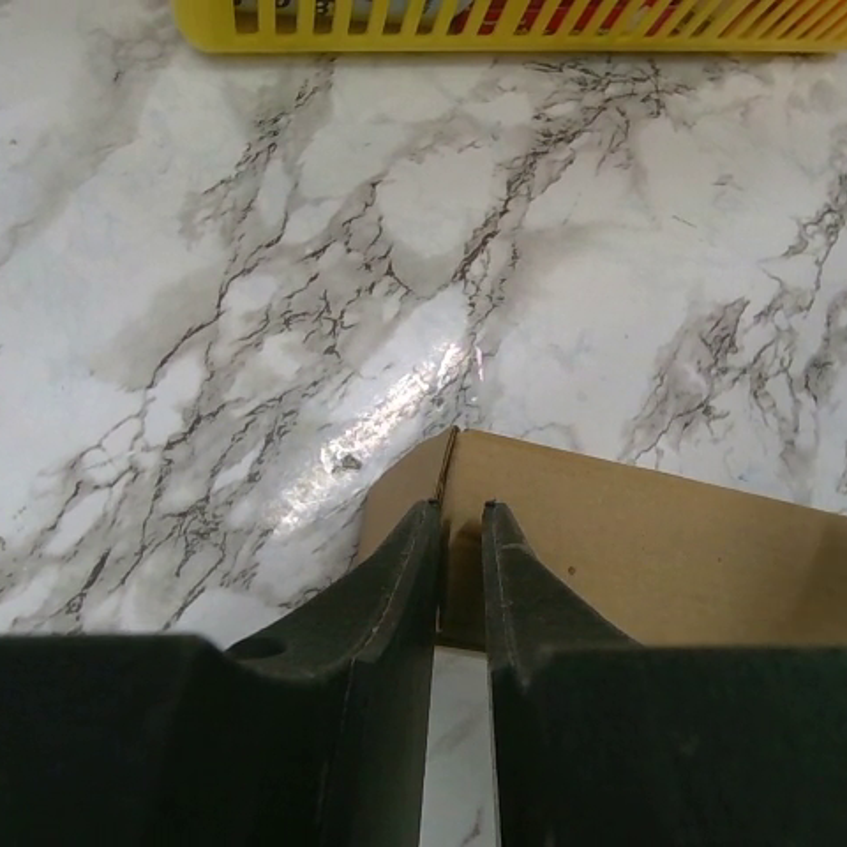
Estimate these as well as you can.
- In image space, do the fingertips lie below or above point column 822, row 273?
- below
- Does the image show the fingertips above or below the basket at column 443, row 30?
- below
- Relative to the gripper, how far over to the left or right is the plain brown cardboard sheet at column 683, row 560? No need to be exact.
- right: 53 mm
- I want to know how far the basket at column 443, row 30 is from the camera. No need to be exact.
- around 286 mm
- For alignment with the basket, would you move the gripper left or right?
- left
